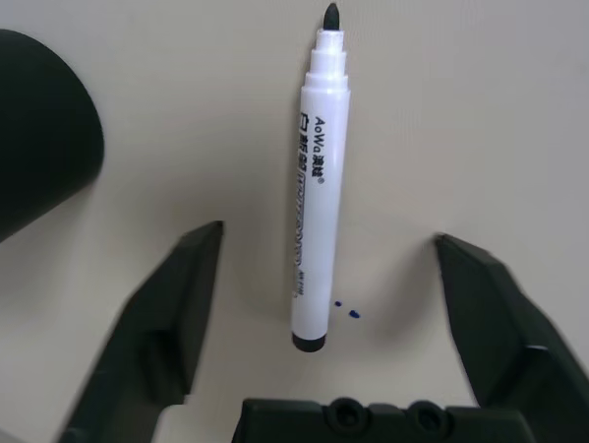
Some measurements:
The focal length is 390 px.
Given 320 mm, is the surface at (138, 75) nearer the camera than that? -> yes
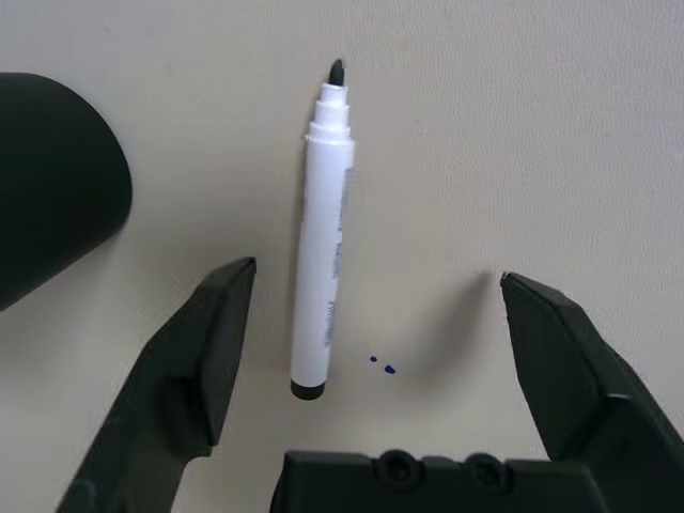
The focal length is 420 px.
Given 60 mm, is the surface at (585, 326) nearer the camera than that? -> no
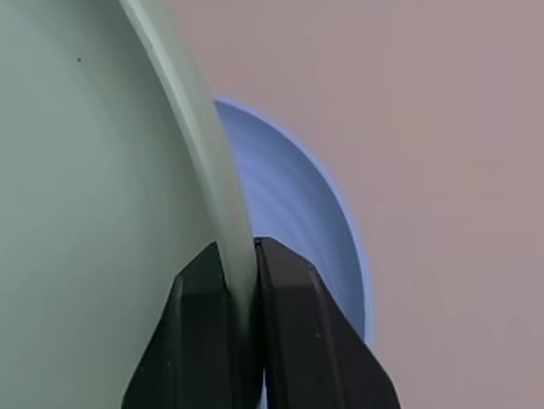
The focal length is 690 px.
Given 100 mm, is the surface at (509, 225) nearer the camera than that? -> no
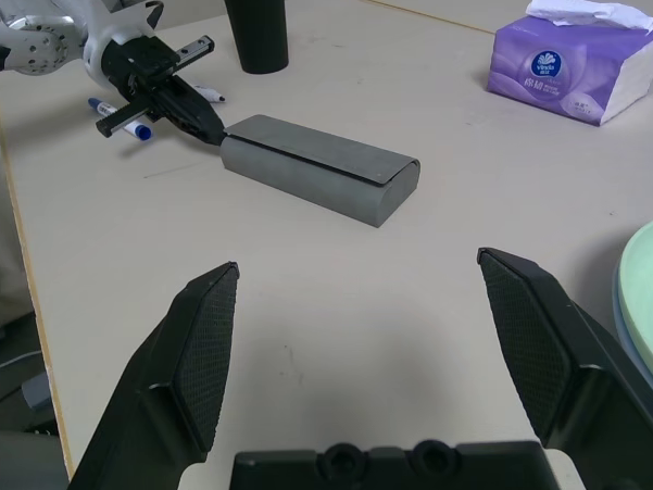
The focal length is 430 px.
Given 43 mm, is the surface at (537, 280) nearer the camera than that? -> no
